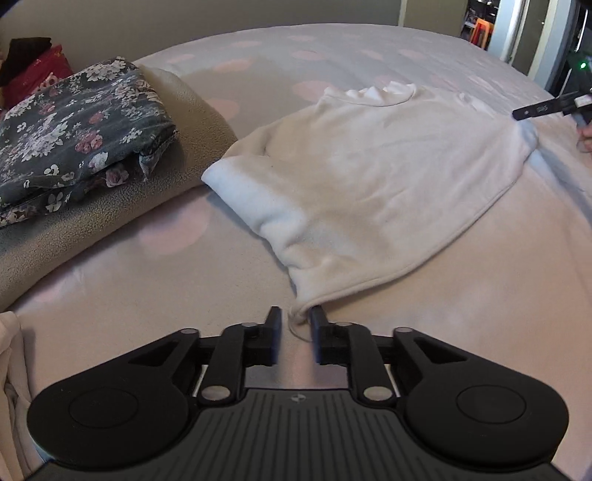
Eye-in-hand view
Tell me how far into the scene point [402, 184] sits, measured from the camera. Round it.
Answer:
10 inches
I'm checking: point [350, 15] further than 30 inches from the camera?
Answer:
yes
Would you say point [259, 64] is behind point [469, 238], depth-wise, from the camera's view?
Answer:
yes
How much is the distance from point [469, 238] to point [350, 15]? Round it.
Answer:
68 inches
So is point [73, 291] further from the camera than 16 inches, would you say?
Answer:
no
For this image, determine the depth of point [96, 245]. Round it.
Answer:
8 inches
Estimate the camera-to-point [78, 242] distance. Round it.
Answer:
7 inches
